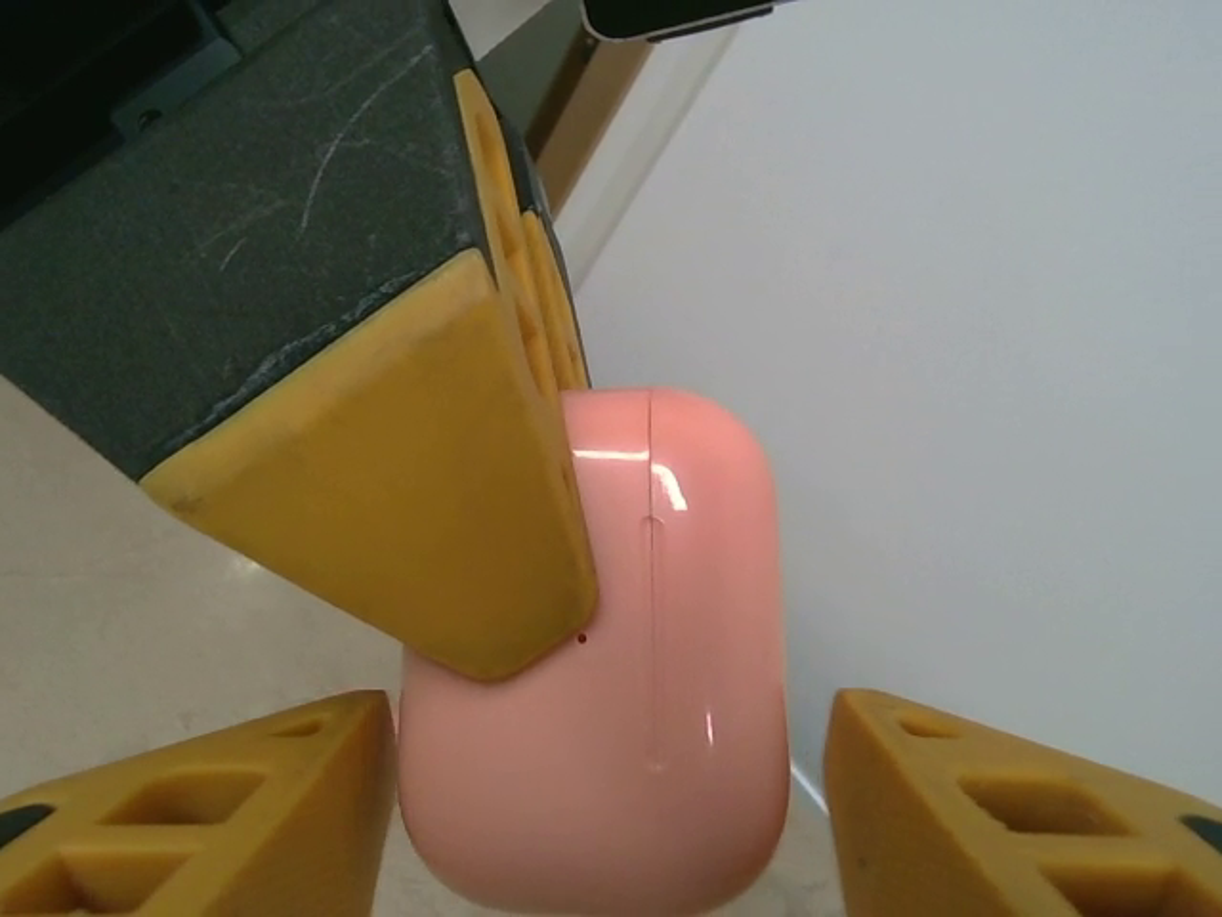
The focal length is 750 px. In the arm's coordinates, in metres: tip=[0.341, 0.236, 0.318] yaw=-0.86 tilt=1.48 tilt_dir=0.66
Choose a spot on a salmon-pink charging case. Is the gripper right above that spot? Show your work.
Salmon-pink charging case: at (650, 631)
Spot straight below the gripper: (621, 740)
Offset right in the image ≈ -0.008 m, ignoring height (the point only appears right of the landing spot because of the viewpoint)
Offset up in the image ≈ -0.001 m
Image right, in the arm's axes = (cos(yaw), sin(yaw)) = (cos(-0.86), sin(-0.86)) = (0.652, -0.758)
Image up, in the arm's axes = (-sin(yaw), cos(yaw)) = (0.758, 0.652)
Move = offset right * image right + offset up * image up = -0.008 * (0.652, -0.758) + (-0.001) * (0.758, 0.652) = (-0.006, 0.005) m
New position = tip + move = (0.341, 0.236) + (-0.006, 0.005) = (0.335, 0.241) m
Distance to move = sqrt((-0.006)^2 + 0.005^2) = 0.008 m
Lined up (within 0.02 m)? 0.008 < 0.02, so yes
